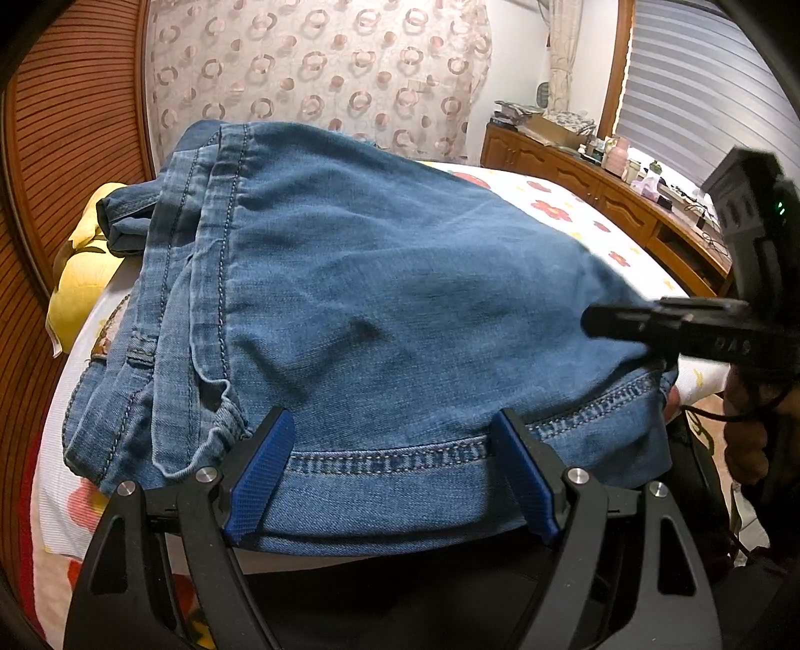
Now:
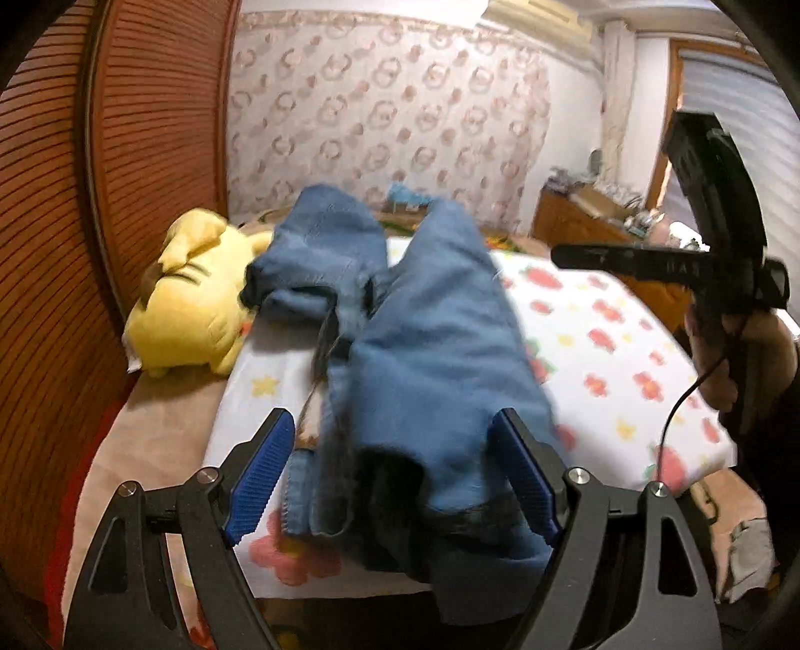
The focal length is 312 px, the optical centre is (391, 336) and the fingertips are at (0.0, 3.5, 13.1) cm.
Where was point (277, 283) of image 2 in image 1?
[120, 212]
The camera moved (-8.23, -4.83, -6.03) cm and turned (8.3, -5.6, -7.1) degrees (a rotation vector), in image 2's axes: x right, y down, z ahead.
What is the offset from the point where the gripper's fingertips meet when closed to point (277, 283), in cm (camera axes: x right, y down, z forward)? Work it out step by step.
Match in image 1: (120, 212)
Lens distortion: too large to triangulate
Estimated depth ≈ 25.0 cm
Right of the camera ≈ -9.8 cm
Down from the camera ≈ -4.5 cm
Offset = (right, down, depth) - fingertips = (-9.8, -4.5, 25.0) - (0.0, 3.5, 13.1) = (-9.8, -8.0, 11.9) cm
Between the fingers? no
